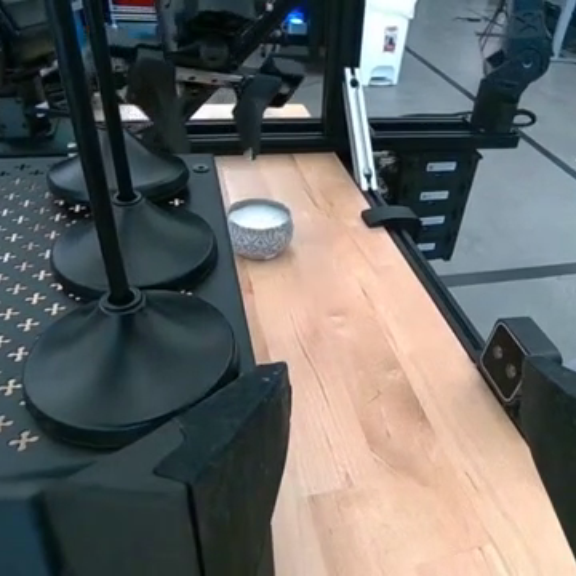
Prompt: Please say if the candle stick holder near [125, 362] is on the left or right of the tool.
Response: left

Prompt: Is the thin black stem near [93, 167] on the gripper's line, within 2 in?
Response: no

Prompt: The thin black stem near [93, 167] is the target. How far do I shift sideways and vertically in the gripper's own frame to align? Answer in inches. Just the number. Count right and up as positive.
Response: -3.3, 1.6

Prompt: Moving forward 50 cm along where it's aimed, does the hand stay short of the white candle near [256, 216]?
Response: no

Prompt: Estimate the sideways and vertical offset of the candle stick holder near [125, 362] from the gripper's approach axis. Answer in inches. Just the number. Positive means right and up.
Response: -3.3, -0.8

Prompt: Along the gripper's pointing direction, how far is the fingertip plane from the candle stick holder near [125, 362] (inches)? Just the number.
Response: 1.9

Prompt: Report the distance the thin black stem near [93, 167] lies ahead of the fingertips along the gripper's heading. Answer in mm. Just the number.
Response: 46

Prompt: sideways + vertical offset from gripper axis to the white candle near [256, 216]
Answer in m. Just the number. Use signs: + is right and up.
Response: -0.109, -0.042

